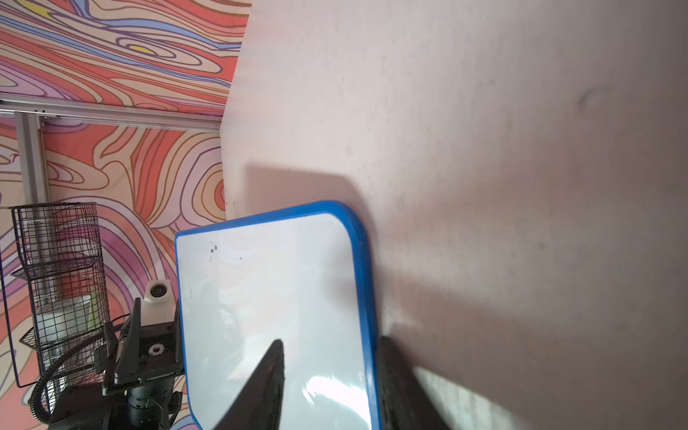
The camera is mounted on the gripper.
Relative to the end effector, the blue-rimmed board near (x=276, y=275) falls on the left.
The forward offset of the blue-rimmed board near (x=276, y=275) from the gripper's fingertips along the tool axis is 6.1 cm.
